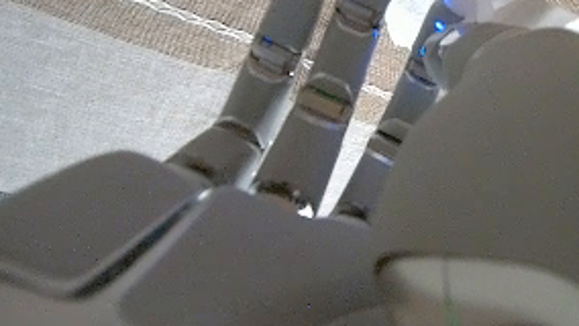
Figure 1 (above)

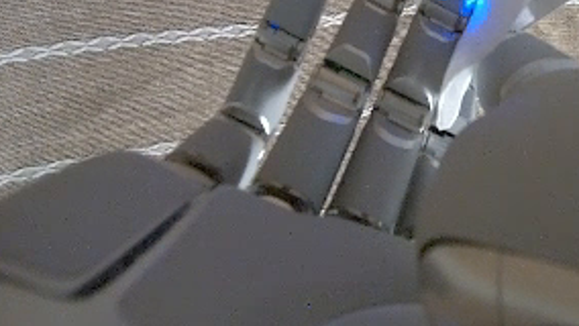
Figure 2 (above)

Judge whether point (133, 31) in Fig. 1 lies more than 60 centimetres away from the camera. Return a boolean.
False
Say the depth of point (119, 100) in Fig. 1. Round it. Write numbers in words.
Fifty-one centimetres.
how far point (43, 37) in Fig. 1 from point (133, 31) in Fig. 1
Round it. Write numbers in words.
Seven centimetres.
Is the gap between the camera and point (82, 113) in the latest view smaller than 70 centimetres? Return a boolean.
True
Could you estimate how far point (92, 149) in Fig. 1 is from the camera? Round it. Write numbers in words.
Fifty-five centimetres.
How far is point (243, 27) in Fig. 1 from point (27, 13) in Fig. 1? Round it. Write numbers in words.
Seventeen centimetres.
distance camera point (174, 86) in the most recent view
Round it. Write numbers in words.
Fifty-one centimetres.
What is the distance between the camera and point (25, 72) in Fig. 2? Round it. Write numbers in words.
Forty-nine centimetres.
